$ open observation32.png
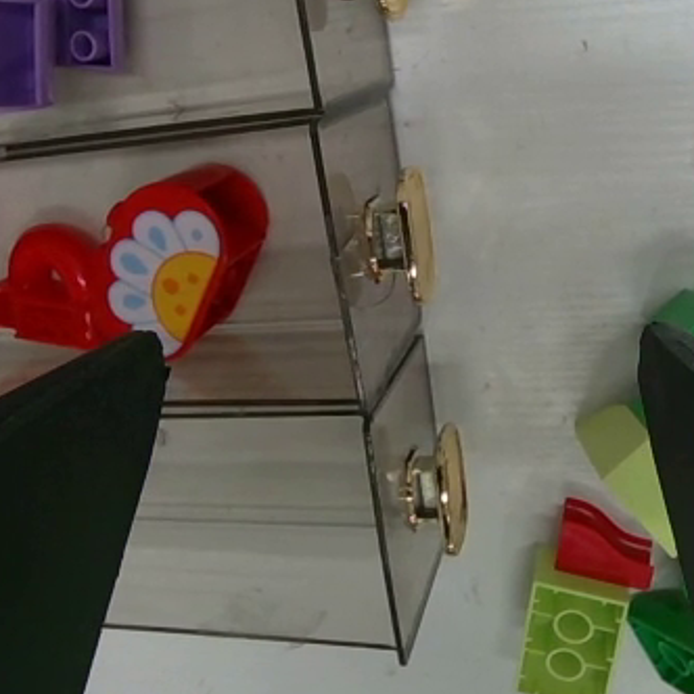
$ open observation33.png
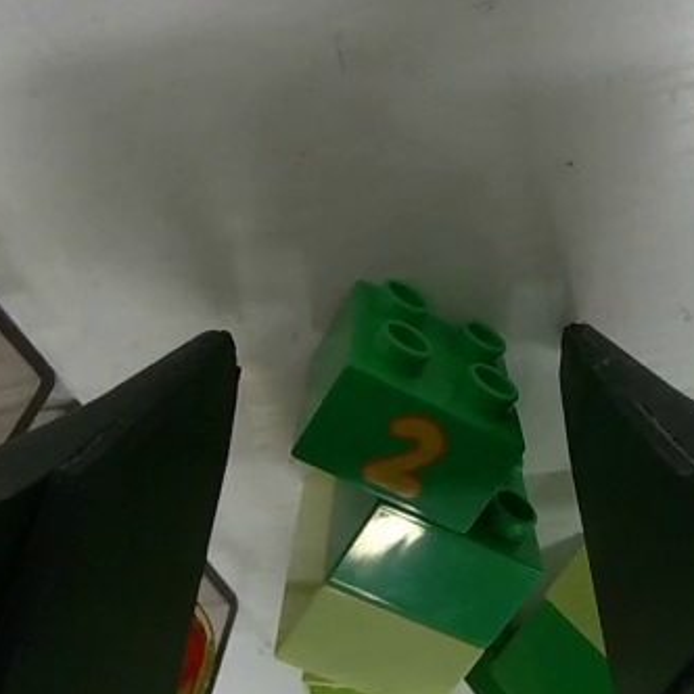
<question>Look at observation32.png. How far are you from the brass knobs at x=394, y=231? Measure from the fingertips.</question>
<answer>About 3.4 inches from the brass knobs at x=394, y=231.</answer>
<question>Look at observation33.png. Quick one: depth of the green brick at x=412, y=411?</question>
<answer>I'd estimate 4.9 inches.</answer>
